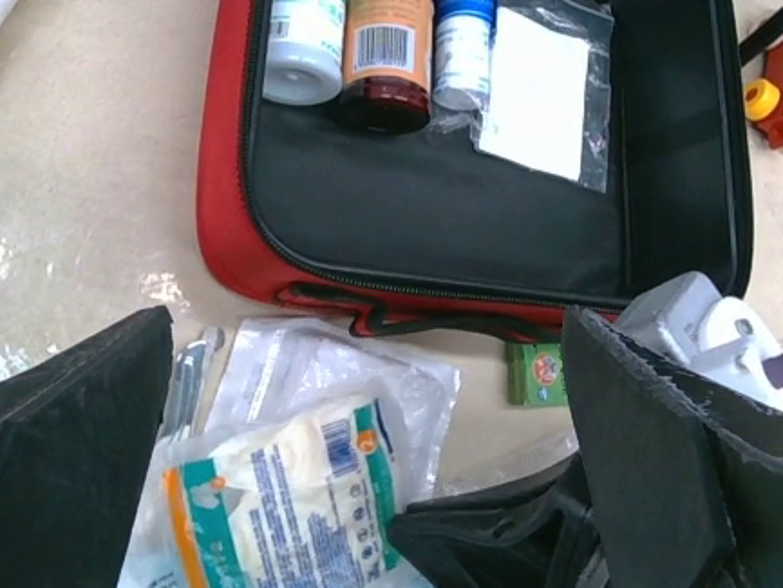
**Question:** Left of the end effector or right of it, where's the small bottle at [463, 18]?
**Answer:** right

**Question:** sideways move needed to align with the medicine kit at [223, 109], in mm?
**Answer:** 61 mm to the left

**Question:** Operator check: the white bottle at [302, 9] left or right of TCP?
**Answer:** left

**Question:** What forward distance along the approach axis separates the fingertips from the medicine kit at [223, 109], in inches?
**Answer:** 5.1 in

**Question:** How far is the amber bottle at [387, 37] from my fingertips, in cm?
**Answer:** 20.1 cm

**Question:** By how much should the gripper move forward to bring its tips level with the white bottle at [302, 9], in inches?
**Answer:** 7.3 in

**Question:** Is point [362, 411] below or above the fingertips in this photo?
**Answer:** below

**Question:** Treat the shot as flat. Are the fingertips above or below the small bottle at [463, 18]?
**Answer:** below

